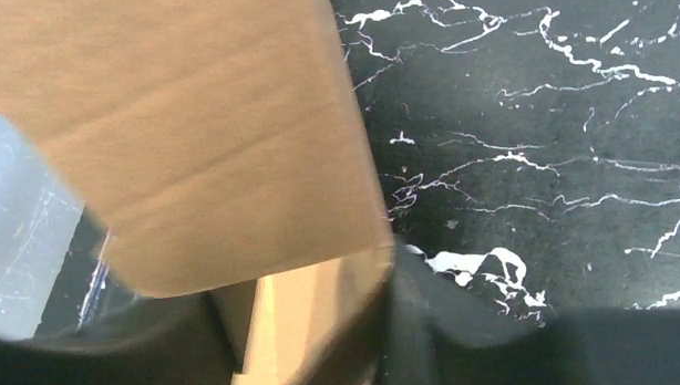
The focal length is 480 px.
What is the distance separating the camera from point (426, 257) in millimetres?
263

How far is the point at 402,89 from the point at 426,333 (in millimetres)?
244

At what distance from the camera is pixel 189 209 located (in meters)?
0.08

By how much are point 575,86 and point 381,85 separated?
0.382 ft

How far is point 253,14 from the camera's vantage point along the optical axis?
6.3 centimetres

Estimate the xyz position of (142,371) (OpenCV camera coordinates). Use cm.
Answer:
(-2.7, 2.4, 6.5)

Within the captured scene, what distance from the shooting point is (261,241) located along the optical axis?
0.08 m

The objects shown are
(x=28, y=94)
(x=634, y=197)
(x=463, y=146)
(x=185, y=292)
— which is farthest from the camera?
(x=463, y=146)

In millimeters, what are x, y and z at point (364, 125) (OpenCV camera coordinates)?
(16, -43, 311)

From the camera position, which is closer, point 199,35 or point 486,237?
point 199,35

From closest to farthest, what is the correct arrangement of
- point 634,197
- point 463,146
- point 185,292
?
point 185,292 → point 634,197 → point 463,146

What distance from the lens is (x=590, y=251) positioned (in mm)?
225

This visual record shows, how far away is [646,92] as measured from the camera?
0.773ft

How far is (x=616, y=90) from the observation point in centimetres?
24.3

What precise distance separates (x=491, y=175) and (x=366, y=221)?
0.624 ft

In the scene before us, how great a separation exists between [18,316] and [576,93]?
0.47 meters

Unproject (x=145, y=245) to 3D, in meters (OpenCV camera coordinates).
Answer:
(-0.032, 0.009, 0.079)

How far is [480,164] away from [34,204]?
1.406 feet

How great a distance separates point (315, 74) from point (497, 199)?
0.673 ft

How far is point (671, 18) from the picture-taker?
0.24 metres

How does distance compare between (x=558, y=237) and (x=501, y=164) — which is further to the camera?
(x=501, y=164)

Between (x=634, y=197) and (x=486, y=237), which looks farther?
(x=486, y=237)

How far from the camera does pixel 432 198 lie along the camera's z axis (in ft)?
0.89
